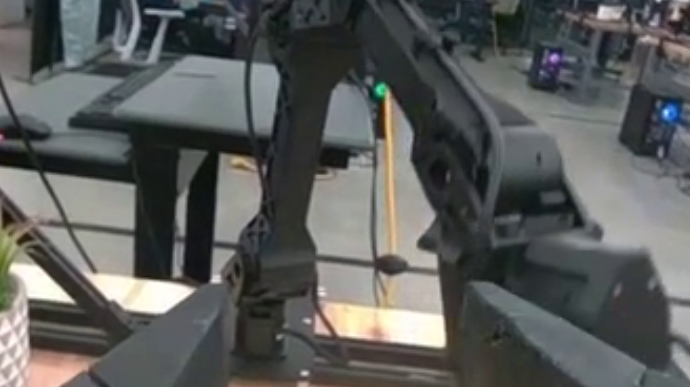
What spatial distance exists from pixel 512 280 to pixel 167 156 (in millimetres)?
919

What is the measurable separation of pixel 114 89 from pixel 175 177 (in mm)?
367

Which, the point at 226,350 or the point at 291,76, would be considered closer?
the point at 226,350

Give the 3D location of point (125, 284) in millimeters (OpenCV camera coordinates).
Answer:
(-289, 120, 871)

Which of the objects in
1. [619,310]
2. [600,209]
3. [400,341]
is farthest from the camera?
[600,209]

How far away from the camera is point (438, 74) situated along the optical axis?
1.477 feet

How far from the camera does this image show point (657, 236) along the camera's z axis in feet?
12.11

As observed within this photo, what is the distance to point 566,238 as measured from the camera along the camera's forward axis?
0.38 meters

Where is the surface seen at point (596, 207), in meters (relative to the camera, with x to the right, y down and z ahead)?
(1.417, 0.079, 3.996)

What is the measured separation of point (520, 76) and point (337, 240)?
411.6 cm

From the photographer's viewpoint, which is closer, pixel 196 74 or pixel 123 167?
pixel 123 167

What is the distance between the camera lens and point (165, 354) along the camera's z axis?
7.5 centimetres

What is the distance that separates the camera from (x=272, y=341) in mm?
743

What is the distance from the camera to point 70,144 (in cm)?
119.2

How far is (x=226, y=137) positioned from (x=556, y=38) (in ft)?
19.00

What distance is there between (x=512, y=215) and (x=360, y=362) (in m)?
0.43

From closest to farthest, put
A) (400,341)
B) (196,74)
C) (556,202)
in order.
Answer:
(556,202), (400,341), (196,74)

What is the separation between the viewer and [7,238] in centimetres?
61.1

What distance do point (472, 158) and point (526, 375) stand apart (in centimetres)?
32.3

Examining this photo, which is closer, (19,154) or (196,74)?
(19,154)

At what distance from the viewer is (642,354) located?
0.35 meters

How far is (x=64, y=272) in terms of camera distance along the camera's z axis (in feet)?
2.30

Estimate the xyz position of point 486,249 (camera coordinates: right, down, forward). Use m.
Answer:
(0.077, 0.031, 0.382)
